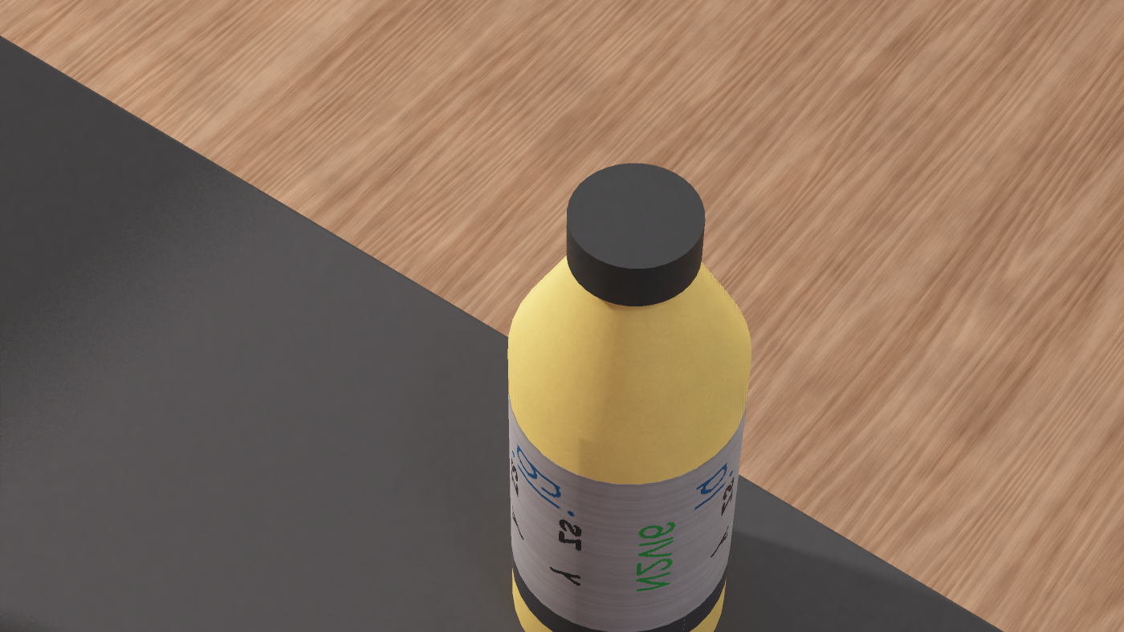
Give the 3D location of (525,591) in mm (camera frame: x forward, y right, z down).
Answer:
(610, -9, 71)

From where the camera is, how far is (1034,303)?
1879mm

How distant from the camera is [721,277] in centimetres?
189.3

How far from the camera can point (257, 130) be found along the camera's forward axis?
1988 millimetres

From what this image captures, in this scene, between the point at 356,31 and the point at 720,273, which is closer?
the point at 720,273

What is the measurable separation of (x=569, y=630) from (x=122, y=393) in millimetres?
156

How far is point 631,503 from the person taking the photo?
0.552 metres

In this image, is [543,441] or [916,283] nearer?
[543,441]

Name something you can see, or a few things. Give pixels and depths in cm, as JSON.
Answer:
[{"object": "bottle", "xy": [626, 417], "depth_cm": 53.0}]

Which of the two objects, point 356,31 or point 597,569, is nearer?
point 597,569

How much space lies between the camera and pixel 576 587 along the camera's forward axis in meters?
0.586

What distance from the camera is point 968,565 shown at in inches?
68.11

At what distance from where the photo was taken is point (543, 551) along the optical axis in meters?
0.584

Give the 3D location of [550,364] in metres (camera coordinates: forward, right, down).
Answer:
(0.534, -0.003, 0.011)

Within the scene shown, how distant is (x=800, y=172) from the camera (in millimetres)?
1963

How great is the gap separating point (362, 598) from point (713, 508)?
11.3 cm

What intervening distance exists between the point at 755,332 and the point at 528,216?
21.3cm

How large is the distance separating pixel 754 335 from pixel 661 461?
132.4 cm
